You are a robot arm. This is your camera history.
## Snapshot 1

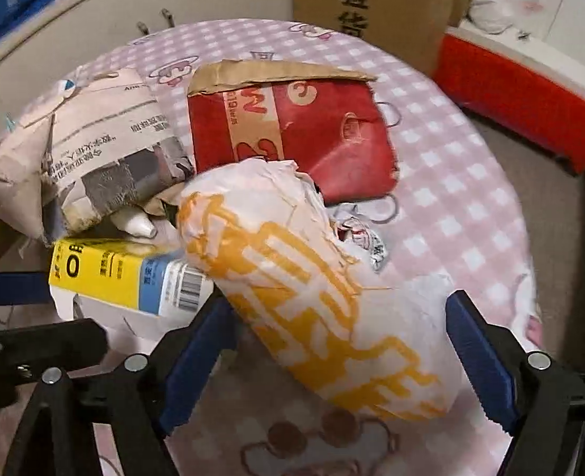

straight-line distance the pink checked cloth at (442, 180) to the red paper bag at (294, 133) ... 99 mm
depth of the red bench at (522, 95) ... 922 mm
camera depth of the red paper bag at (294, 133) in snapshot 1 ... 168 mm
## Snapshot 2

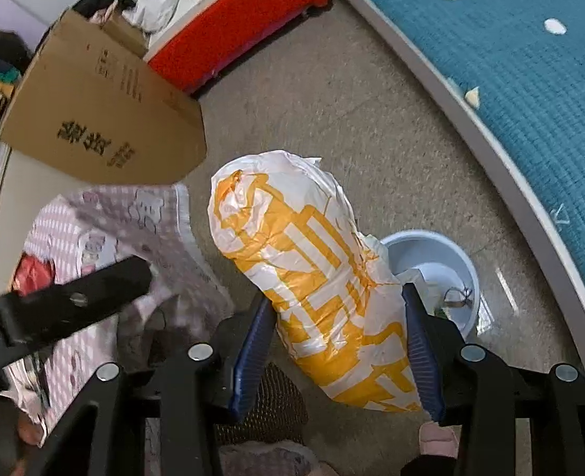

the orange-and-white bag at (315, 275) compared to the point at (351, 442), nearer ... the orange-and-white bag at (315, 275)
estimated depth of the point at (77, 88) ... 815 mm
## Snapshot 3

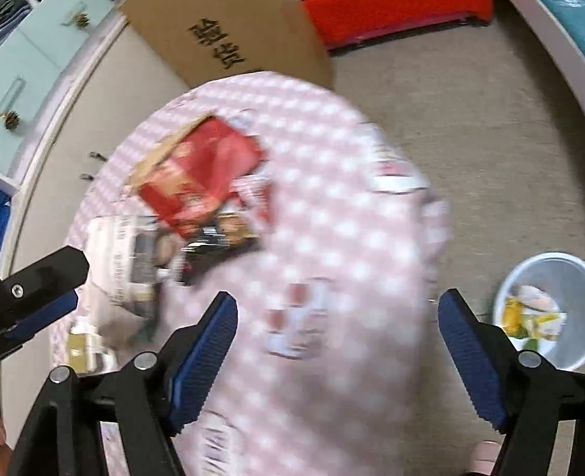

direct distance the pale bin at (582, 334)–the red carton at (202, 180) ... 753 mm
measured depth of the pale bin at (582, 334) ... 462 mm
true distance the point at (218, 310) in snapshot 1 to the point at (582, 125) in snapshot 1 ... 1385 mm
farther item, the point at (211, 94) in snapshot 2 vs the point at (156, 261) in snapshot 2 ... the point at (211, 94) in snapshot 2
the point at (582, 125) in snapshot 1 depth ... 810 mm
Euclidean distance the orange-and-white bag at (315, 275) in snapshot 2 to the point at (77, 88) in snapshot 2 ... 1126 mm
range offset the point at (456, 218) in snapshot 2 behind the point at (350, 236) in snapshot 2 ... 662 mm
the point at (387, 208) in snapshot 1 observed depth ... 183 mm
